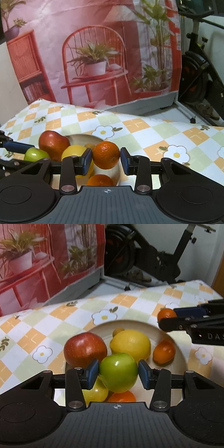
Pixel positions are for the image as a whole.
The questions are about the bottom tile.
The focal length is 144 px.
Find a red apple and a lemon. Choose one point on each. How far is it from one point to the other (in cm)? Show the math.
Red apple: pixel (85, 349), depth ≈ 18.7 cm
Lemon: pixel (130, 345), depth ≈ 20.8 cm
Offset across the image ≈ 6.2 cm
Depth offset = 20.8 - 18.7 = 2.1 cm
Total distance = √(offset across the image² + depth offset²) = √(6.2² + 2.1²) = 6.5 cm
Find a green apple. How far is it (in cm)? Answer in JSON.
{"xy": [119, 372], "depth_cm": 13.9}
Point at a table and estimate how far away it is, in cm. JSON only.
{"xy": [25, 337], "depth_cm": 27.7}
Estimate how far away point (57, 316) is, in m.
0.326
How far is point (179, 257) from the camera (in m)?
0.907
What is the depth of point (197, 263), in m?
1.083
